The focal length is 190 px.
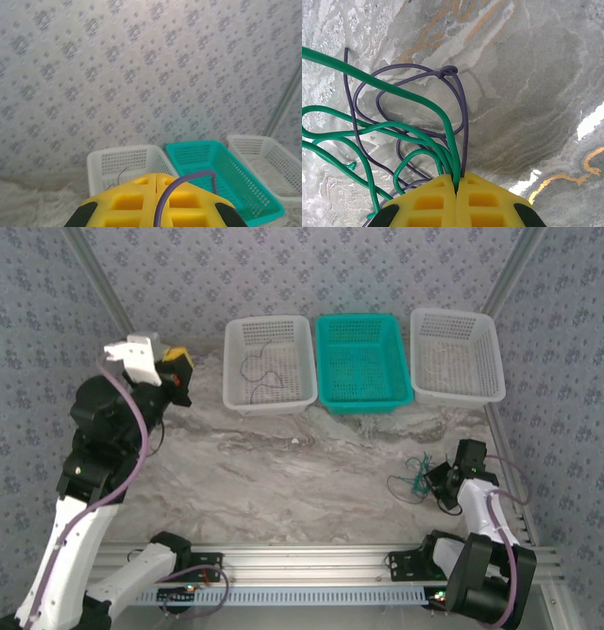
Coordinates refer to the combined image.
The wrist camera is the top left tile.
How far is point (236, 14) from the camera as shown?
1.942ft

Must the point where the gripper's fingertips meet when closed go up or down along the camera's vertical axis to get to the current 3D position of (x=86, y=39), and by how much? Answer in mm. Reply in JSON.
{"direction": "up", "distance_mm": 237}

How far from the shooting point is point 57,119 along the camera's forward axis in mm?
587

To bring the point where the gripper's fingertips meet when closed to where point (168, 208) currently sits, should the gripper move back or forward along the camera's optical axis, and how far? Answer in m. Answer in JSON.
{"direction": "back", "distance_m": 0.031}

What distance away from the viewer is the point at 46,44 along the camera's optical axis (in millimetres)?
479

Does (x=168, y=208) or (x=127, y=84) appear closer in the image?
(x=168, y=208)

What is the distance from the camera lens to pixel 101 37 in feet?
1.67

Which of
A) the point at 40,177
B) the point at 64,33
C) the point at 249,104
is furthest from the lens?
the point at 249,104

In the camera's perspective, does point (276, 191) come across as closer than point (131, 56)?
No

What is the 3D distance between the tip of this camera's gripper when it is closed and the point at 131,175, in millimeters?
629

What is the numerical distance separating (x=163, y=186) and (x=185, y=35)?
0.58 m

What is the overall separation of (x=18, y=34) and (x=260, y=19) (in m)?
0.73

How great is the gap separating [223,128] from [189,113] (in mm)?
214

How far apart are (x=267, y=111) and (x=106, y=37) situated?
0.78 metres

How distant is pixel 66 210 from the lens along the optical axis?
1.768 ft

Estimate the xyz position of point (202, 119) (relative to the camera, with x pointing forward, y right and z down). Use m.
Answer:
(0.767, 0.202, 0.021)

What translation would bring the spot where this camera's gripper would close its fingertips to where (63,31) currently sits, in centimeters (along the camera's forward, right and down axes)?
(38.4, -23.6, -24.7)

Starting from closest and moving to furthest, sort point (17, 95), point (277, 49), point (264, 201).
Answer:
point (17, 95) → point (264, 201) → point (277, 49)

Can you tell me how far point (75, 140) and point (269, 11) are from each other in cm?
79.7

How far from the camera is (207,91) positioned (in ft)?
2.32

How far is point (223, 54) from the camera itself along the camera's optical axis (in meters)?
0.65

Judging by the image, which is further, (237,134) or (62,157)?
(237,134)

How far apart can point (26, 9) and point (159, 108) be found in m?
0.47

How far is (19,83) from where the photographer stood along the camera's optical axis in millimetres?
506

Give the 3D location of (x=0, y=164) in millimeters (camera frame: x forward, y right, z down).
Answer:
(604, -505, 168)

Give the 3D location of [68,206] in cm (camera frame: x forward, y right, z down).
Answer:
(55.2, -25.5, 27.8)

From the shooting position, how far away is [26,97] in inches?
20.74
